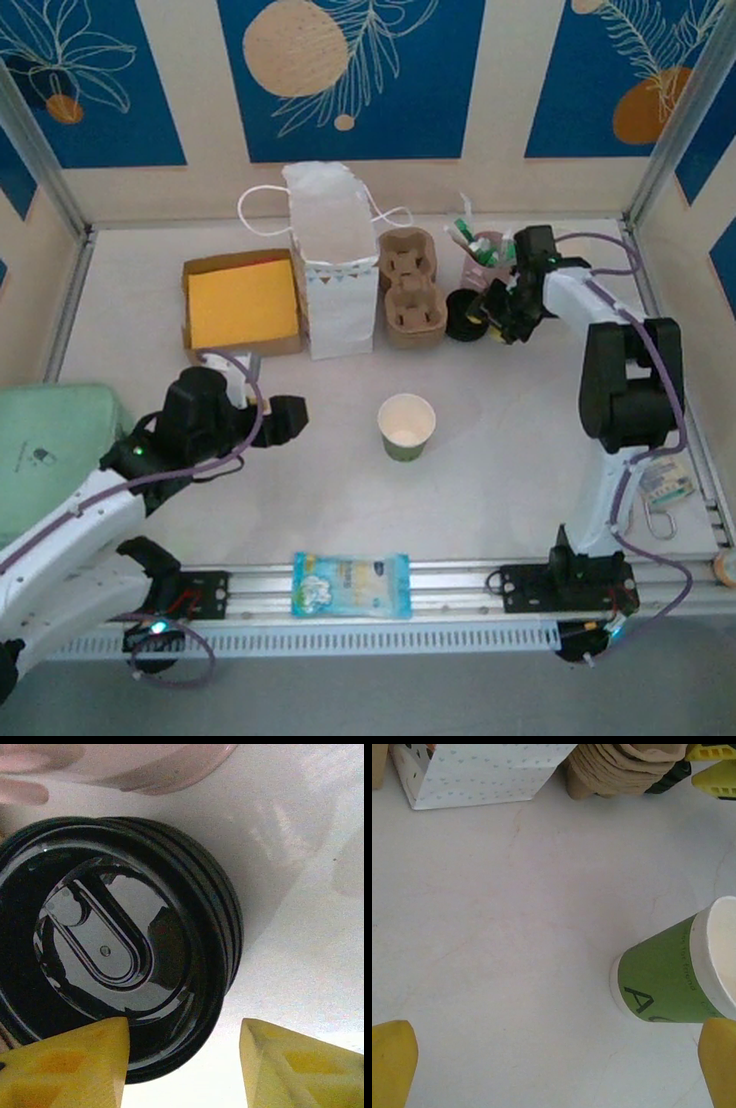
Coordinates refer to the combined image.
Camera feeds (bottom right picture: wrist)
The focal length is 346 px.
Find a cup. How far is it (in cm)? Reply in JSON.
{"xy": [690, 971], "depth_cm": 21.6}
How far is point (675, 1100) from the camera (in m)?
0.290
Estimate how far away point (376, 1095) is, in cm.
7.5
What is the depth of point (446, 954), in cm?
23.4
